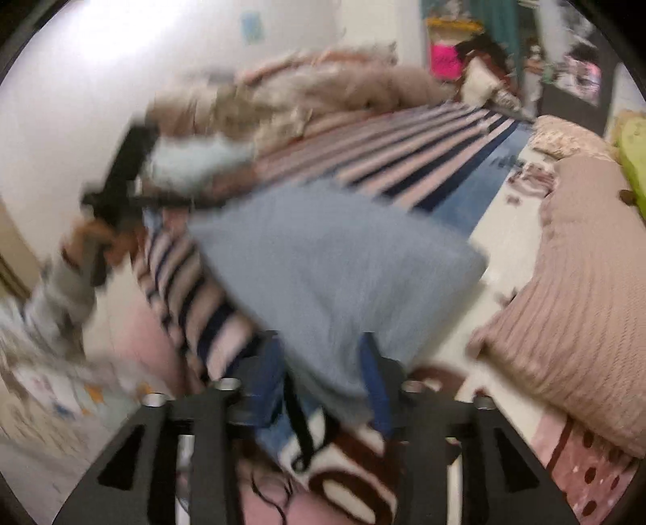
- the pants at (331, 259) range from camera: 9.2 in
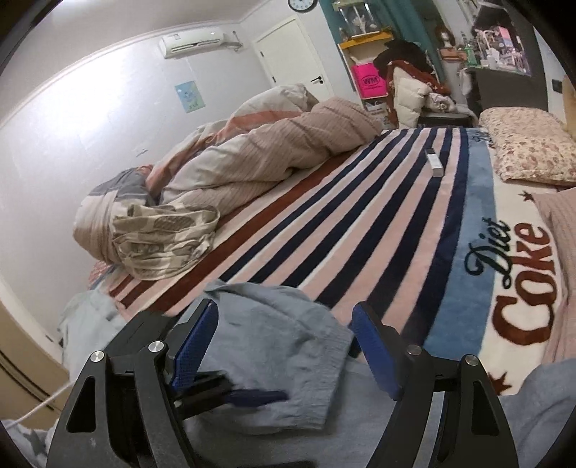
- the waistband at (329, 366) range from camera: 7.7 in
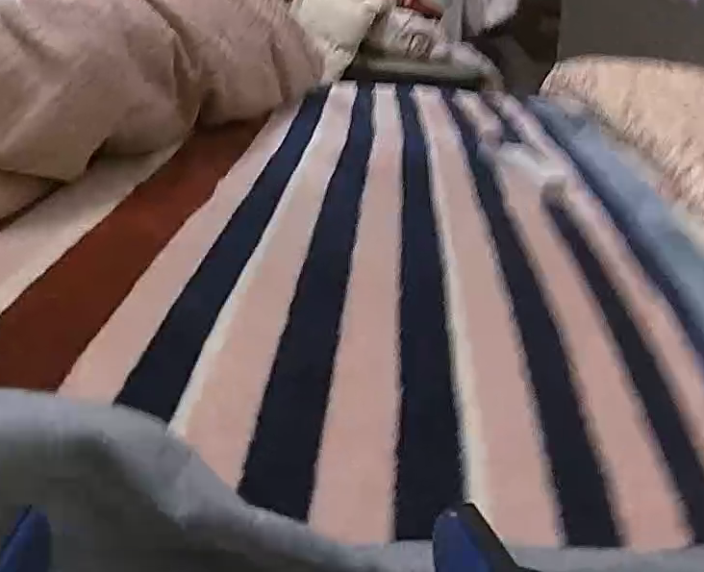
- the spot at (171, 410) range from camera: 10.6 in
